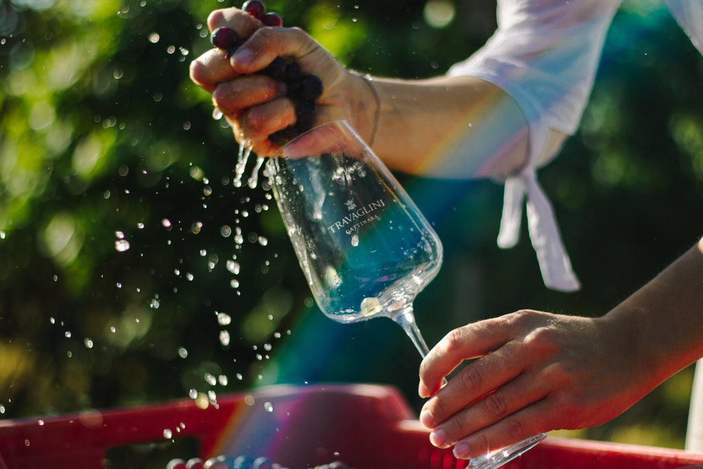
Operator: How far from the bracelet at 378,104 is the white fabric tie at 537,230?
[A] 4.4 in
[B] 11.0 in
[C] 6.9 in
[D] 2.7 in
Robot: C
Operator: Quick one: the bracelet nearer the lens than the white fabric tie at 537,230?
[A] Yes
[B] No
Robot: A
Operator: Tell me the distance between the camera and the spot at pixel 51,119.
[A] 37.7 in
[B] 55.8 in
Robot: A
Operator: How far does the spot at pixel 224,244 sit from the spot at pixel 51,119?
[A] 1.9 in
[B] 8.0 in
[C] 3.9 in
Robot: B
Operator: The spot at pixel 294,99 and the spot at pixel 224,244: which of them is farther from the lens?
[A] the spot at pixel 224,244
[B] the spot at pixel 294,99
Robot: A
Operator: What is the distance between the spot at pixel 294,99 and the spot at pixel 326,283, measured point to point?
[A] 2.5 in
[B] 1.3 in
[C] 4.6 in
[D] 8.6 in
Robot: C
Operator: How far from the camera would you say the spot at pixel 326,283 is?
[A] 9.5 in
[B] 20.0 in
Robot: B
